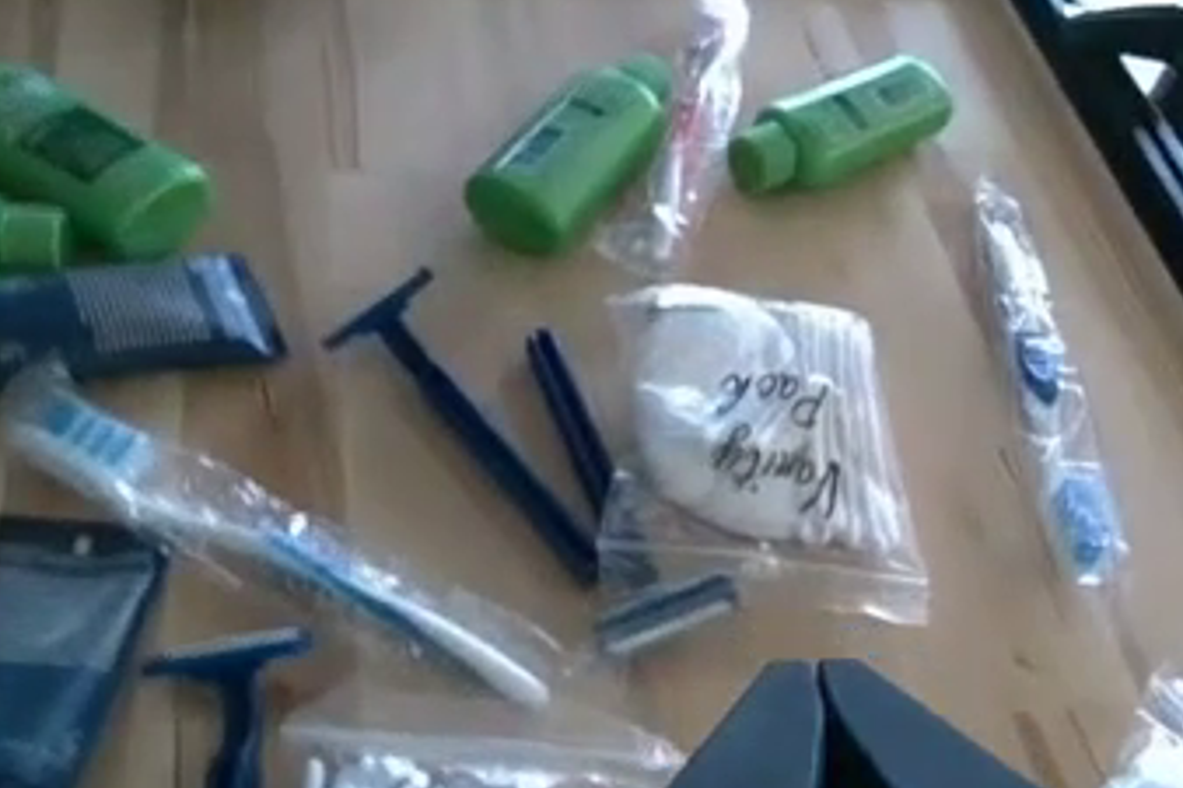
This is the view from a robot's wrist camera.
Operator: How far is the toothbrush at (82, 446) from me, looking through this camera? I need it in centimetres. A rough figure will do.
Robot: 30
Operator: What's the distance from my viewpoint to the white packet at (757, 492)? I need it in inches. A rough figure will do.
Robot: 13
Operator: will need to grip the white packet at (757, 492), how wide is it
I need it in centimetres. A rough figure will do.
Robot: 8
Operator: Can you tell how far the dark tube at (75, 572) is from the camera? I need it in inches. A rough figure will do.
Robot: 11
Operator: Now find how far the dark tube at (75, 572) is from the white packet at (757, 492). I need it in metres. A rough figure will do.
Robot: 0.18
